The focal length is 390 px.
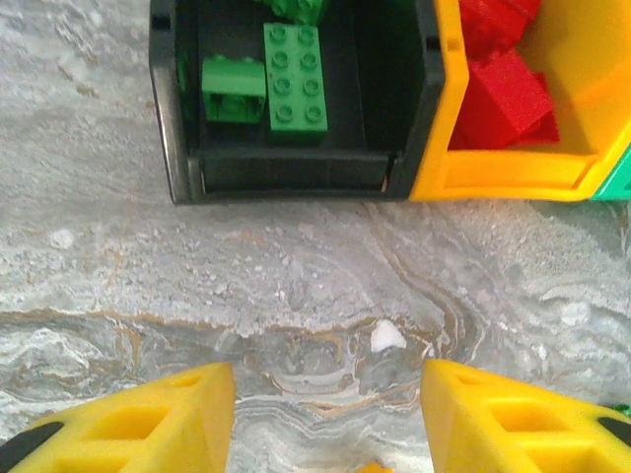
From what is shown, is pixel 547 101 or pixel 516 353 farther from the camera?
pixel 516 353

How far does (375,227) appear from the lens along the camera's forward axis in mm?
233

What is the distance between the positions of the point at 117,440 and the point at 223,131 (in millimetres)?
187

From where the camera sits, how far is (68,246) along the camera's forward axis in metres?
0.194

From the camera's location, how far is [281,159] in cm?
18.1

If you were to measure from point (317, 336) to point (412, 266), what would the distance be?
0.232ft

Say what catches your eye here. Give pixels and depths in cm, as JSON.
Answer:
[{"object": "black bin", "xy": [297, 168], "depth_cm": 18.6}, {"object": "yellow bin", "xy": [493, 177], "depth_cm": 21.1}]

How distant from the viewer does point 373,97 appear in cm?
22.5

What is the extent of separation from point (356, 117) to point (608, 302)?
0.211 meters

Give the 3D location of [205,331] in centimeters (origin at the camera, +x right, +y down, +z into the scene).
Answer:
(-6.0, 4.9, 20.1)

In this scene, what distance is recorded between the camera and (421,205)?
0.795 feet

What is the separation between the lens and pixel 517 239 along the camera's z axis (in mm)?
253

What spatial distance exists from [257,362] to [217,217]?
81mm

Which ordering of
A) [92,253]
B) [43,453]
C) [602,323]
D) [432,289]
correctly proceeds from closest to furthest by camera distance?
[43,453] → [92,253] → [432,289] → [602,323]

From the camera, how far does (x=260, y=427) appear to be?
19.8 cm

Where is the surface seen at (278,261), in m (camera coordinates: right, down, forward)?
(-0.023, 0.014, 0.216)

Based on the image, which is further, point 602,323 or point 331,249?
point 602,323

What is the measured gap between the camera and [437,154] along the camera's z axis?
0.625ft
